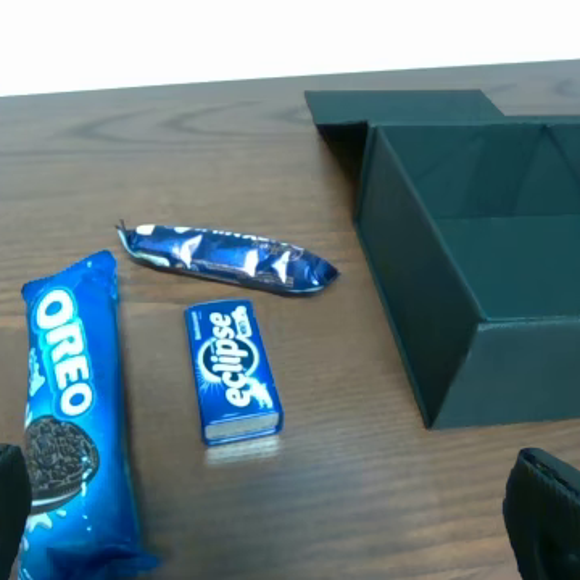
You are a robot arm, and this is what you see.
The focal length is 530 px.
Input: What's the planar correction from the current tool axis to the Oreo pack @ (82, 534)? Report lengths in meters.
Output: 0.064 meters left and 0.088 meters down
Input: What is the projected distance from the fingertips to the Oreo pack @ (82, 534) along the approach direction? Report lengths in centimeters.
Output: Roughly 5.8 centimeters
